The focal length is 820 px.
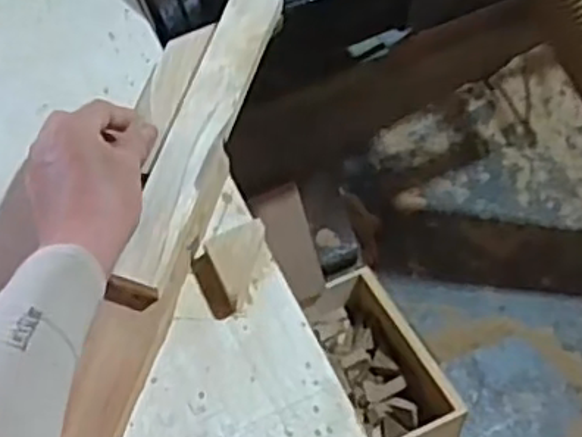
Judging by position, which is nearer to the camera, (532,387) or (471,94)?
(532,387)

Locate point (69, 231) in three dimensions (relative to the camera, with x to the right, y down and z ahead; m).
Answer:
(-0.139, 0.008, 0.506)

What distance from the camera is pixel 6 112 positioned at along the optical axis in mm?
658

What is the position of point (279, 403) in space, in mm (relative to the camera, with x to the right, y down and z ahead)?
(-8, 128, 570)

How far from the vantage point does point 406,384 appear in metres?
1.44

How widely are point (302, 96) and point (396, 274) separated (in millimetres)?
681

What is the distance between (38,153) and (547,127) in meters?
1.50

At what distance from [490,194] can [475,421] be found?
483mm

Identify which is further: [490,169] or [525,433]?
[490,169]

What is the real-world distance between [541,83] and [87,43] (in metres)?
1.43

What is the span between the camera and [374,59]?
3.748 feet

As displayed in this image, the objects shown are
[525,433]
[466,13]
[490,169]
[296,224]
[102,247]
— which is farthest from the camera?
[490,169]

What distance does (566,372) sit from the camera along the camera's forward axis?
1.60 m

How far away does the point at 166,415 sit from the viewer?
56.2 cm

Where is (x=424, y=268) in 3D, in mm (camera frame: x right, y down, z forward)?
(268, 102, 1719)

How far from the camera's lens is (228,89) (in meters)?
0.63

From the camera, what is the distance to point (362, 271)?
1.51 m

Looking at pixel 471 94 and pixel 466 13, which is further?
pixel 471 94

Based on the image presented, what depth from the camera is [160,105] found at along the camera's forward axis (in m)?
0.64

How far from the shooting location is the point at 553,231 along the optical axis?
1.75m

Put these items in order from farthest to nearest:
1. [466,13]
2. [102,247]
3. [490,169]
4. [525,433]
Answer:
[490,169] → [525,433] → [466,13] → [102,247]

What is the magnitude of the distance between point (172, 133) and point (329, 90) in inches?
21.86

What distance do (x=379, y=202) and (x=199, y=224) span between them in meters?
1.19
